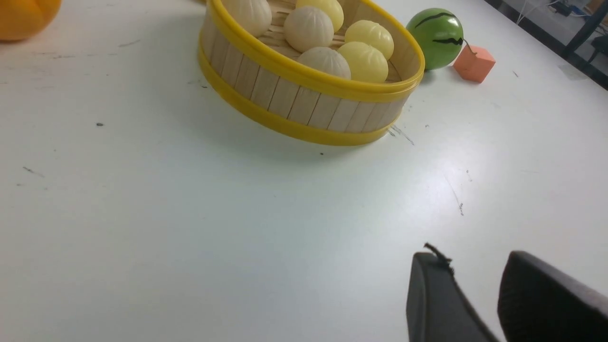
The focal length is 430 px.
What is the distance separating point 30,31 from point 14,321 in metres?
0.229

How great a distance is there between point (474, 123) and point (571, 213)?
14.8 centimetres

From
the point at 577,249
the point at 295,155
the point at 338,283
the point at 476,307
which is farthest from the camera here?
the point at 577,249

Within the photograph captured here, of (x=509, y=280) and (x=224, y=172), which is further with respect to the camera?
(x=224, y=172)

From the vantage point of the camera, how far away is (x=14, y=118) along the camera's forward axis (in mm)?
290

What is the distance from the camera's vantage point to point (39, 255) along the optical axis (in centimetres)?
23.5

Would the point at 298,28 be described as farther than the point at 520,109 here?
No

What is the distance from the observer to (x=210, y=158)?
33.0 cm

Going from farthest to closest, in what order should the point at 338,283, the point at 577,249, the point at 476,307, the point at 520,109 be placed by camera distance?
the point at 520,109 → the point at 577,249 → the point at 476,307 → the point at 338,283

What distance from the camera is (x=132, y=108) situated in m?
0.337

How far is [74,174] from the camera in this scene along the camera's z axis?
277mm

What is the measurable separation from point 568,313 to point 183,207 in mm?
243

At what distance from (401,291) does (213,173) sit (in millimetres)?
161

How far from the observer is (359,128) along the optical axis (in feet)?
1.288

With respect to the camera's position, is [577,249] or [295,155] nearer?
[295,155]

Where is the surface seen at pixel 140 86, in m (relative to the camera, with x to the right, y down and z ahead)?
(-0.138, -0.075, 0.358)

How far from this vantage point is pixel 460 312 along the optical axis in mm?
88

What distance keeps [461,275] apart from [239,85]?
24.0cm

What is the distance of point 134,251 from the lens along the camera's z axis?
0.255 metres

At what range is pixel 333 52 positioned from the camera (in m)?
0.380

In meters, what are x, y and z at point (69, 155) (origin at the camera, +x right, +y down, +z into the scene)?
(-0.157, -0.014, 0.286)

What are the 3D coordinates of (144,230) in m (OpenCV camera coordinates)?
(-0.100, 0.033, 0.267)

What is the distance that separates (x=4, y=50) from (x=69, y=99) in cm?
7.0
